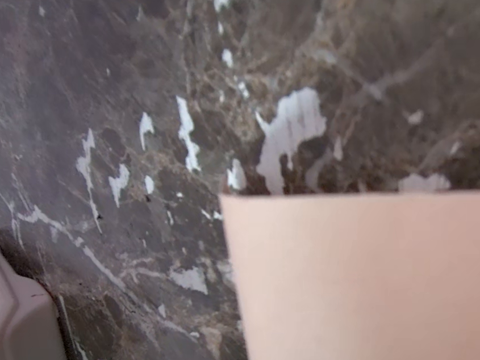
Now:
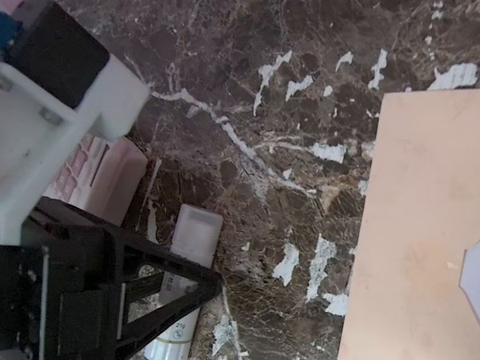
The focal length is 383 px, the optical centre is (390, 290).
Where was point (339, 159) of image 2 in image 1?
[203, 288]
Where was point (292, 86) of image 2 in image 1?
[113, 183]
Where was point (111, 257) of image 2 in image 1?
moved
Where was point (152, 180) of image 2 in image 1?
[66, 319]
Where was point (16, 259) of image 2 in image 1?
moved
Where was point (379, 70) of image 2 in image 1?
[189, 137]
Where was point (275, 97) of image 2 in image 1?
[106, 204]
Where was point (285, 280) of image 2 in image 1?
out of view
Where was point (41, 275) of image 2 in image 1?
moved
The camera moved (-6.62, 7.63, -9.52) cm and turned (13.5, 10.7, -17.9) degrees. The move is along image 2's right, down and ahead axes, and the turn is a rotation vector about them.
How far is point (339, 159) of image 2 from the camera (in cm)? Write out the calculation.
Same point in image 1: (203, 288)
Lens distortion: small, but non-square pixels can throw off triangulation
Depth by eye ≈ 22.1 cm
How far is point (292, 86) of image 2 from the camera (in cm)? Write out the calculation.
Same point in image 1: (113, 183)
Lens distortion: small, but non-square pixels can throw off triangulation
Depth by eye ≈ 23.8 cm
